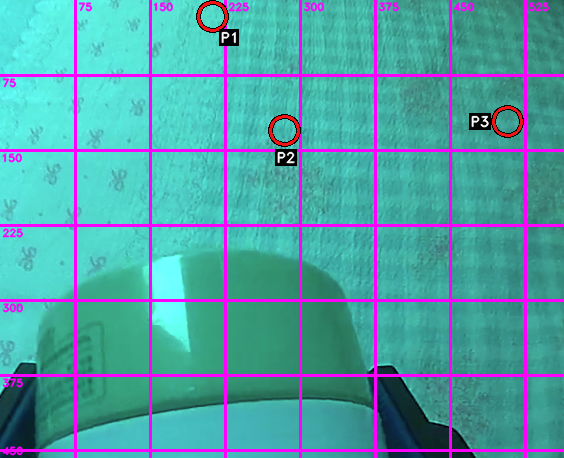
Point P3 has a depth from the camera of 342 millimetres.
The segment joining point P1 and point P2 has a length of 132 millimetres.
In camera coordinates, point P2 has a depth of 335 millimetres.
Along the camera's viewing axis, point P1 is 392 millimetres out.
